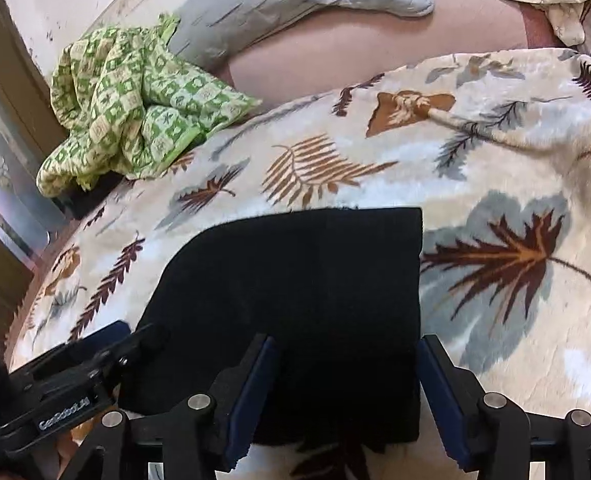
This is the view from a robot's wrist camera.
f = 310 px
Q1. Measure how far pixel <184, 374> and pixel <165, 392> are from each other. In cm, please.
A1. 1.8cm

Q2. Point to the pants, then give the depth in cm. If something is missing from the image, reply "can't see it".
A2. <311, 306>, 15.5cm

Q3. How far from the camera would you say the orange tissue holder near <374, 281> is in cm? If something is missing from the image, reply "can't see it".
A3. can't see it

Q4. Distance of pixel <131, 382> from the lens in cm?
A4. 17.2cm

